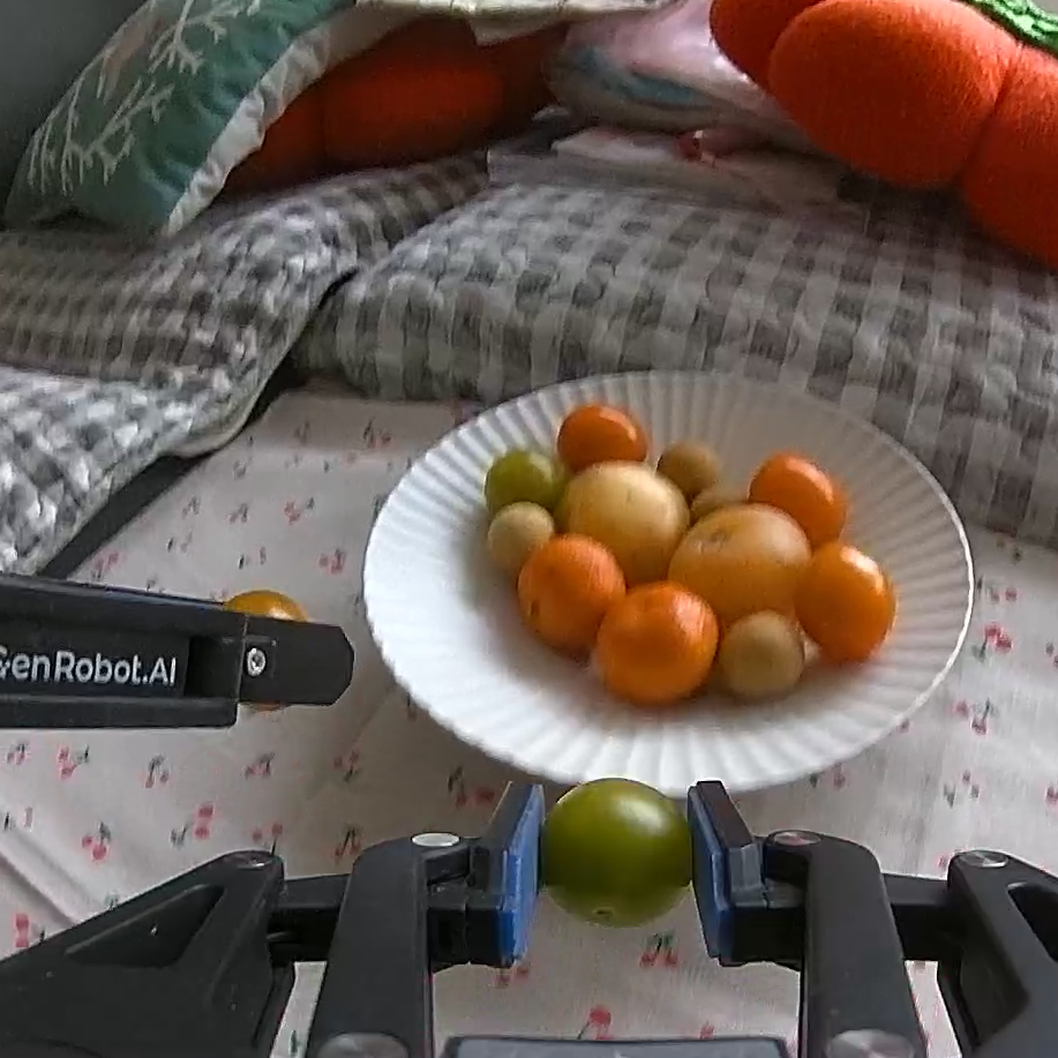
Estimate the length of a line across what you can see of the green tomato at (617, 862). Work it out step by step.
Real span ≈ 2.3 cm
Opposite edges: (617, 780), (617, 927)
Apparent span = 927 - 780 = 147 px
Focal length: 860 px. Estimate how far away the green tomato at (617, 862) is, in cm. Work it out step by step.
Depth = focal length · real span / apparent span = 860 · 2.3 / 147 = 13.5 cm
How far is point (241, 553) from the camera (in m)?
0.363
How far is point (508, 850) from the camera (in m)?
0.108
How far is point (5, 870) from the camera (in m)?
0.245
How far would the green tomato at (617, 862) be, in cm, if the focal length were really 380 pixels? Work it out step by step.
Depth = focal length · real span / apparent span = 380 · 2.3 / 147 = 5.9 cm
